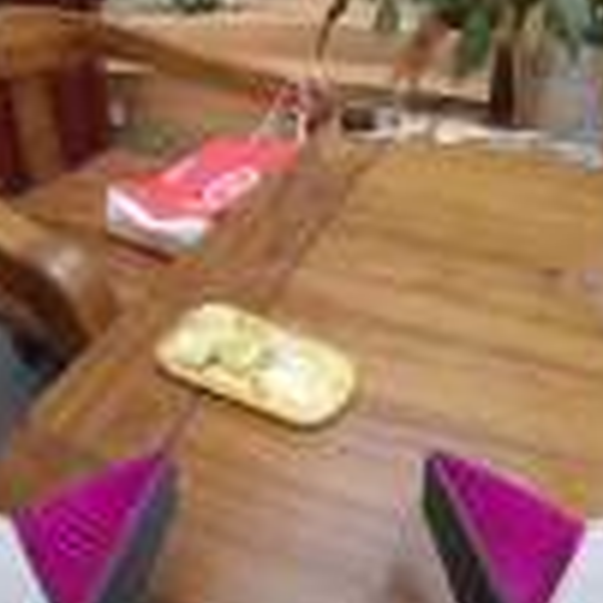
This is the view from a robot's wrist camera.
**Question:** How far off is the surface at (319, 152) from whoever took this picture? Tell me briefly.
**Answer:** Close to 21.8 inches.

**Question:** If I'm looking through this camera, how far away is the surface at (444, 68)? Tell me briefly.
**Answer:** Around 63.8 inches.

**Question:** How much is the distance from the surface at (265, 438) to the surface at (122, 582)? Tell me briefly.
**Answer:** About 6.3 inches apart.

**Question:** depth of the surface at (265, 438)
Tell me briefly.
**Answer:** Close to 10.1 inches.

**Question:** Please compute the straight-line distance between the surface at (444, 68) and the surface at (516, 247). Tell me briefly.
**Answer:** About 57.6 inches, straight-line.

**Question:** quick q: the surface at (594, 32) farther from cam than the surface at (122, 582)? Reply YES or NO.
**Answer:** YES

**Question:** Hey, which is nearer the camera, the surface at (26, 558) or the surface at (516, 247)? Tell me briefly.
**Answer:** The surface at (26, 558), I think.

